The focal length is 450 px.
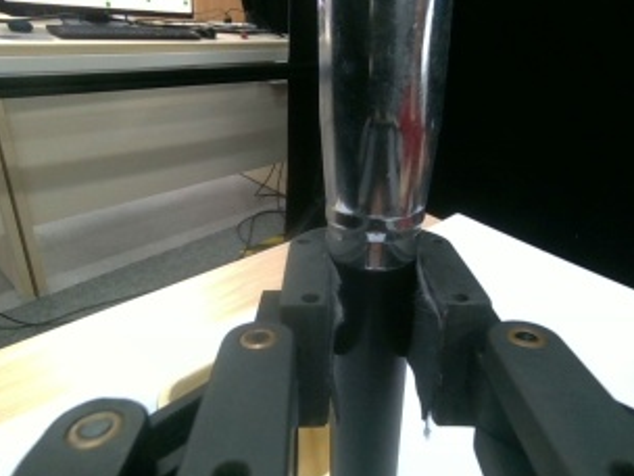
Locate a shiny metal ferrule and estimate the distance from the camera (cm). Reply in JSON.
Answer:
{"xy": [384, 113], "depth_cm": 7.4}

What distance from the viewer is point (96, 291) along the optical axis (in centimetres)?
150.1

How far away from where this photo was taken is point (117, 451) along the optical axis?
2.03 inches

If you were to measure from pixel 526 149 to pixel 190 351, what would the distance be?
0.93m

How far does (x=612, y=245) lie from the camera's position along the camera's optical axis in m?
0.94

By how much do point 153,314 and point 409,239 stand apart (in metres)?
0.39

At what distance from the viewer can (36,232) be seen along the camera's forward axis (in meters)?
1.38

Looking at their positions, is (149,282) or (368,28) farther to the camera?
(149,282)

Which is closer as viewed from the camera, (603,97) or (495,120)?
(603,97)

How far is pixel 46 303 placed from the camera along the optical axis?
4.656 ft

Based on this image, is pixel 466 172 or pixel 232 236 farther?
pixel 232 236

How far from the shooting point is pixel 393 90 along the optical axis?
0.07 m

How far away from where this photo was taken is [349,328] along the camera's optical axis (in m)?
0.09

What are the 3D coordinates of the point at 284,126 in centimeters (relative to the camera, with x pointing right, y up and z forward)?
(-13.2, 45.8, 186.0)

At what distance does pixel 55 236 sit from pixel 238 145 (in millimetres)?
699

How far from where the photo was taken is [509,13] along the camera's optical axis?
3.161 ft

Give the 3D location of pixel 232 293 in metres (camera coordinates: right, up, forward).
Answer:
(-0.086, -0.056, 0.464)

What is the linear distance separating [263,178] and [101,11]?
2.897 ft
